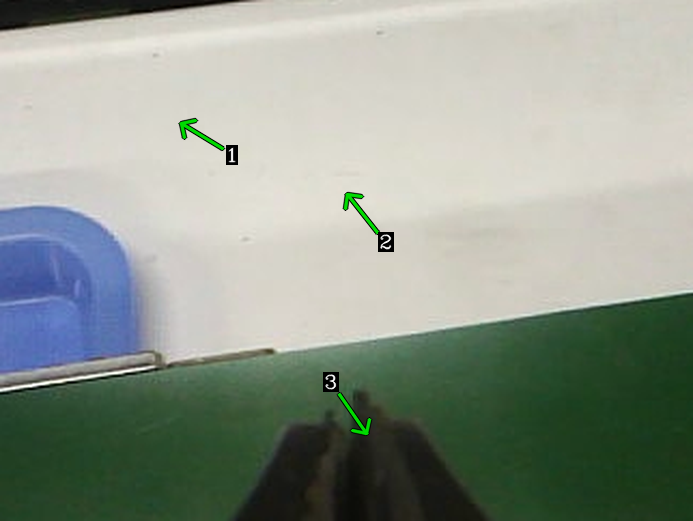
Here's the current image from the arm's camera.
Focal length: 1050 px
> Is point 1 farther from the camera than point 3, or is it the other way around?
point 1
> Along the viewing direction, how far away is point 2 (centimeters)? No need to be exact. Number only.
42
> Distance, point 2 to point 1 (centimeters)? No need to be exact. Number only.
8
